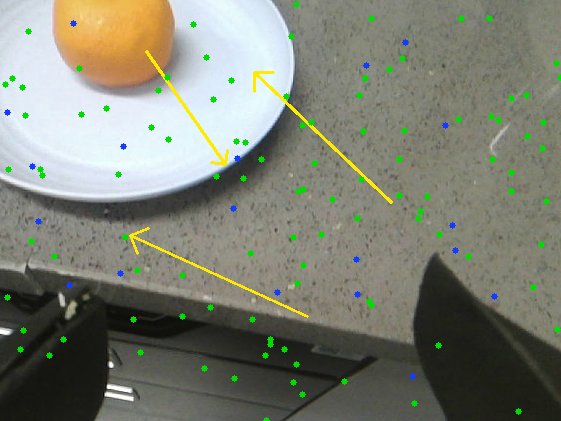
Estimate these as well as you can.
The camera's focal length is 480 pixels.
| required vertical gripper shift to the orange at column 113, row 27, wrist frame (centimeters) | up 5.9 |
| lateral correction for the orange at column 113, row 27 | left |
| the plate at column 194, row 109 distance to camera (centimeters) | 31.6 |
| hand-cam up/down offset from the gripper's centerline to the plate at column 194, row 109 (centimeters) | up 0.7 |
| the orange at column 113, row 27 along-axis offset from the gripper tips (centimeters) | 18.9 |
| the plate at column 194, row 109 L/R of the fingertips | left |
